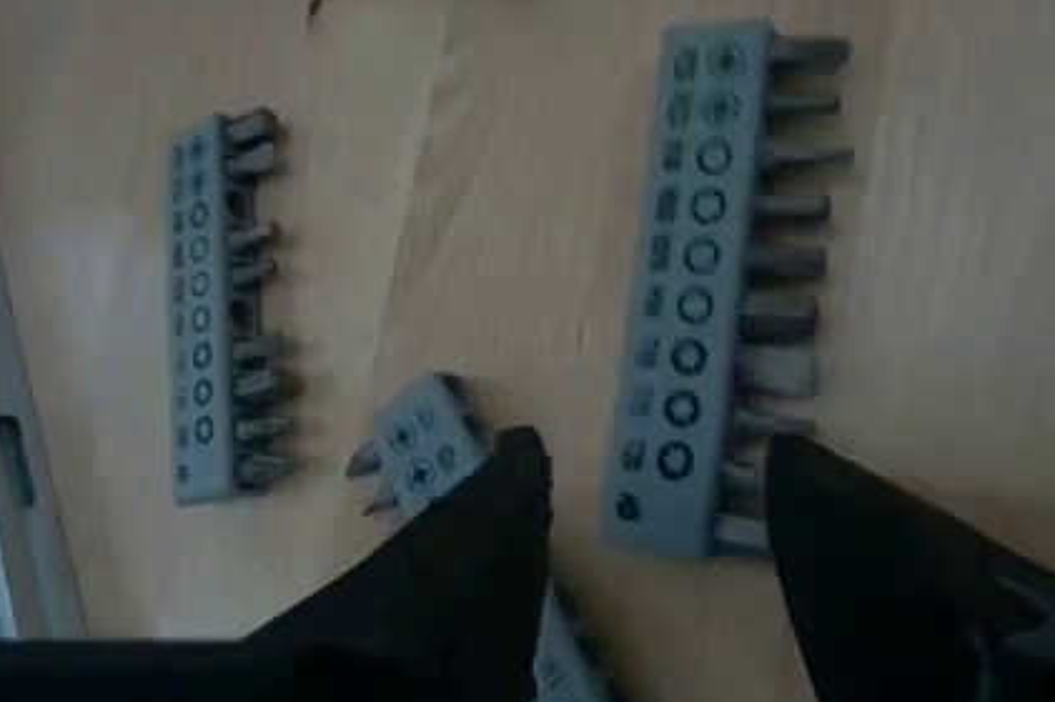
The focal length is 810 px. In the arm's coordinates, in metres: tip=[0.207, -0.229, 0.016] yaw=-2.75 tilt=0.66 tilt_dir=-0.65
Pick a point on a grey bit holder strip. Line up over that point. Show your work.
Grey bit holder strip: pixel (715, 334)
Going straight down, the gripper lands at: (684, 478)
Error right in the image: about 0.007 m
Error up in the image: about 0.022 m
Image right, in the arm's axes = (cos(yaw), sin(yaw)) = (cos(-2.75), sin(-2.75)) = (-0.924, -0.382)
Image up, in the arm's axes = (-sin(yaw), cos(yaw)) = (0.382, -0.924)
Move = error right * image right + error up * image up = 0.007 * (-0.924, -0.382) + 0.022 * (0.382, -0.924) = (0.002, -0.023) m
Target = tip + move = (0.207, -0.229) + (0.002, -0.023) = (0.209, -0.252) m
Length of the move = sqrt(0.002^2 + (-0.023)^2) = 0.023 m
Lined up to begin with (within 0.02 m)? 0.023 >= 0.02, so no
